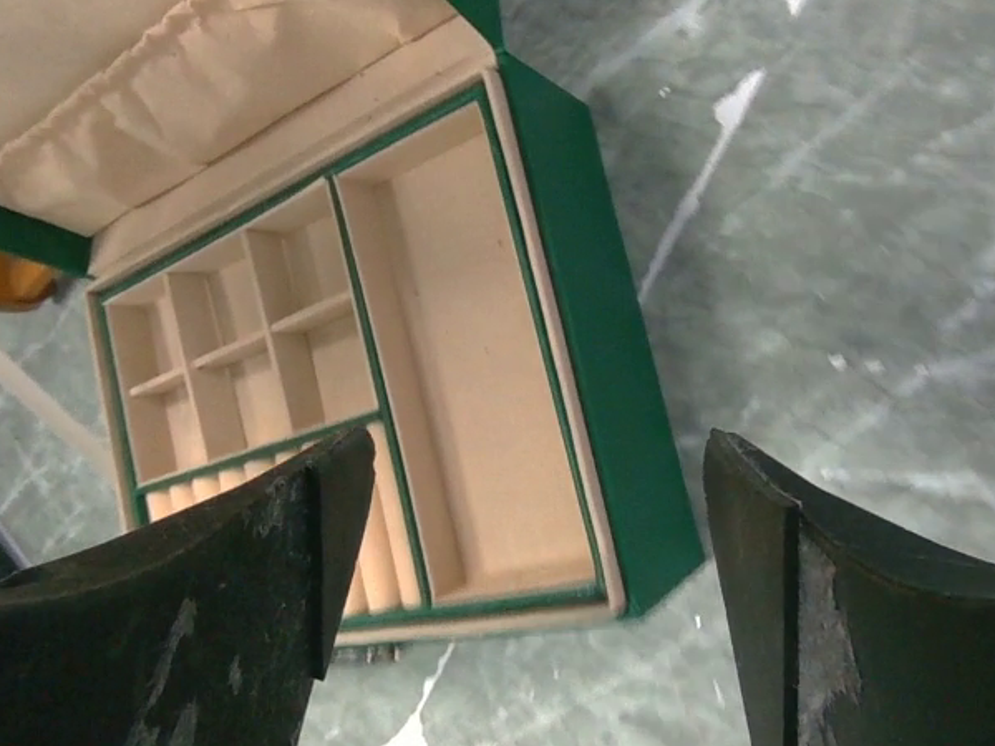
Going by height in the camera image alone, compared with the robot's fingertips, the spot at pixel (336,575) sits lower.
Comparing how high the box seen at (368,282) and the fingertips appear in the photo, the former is higher.
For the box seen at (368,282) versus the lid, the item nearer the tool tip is the box.
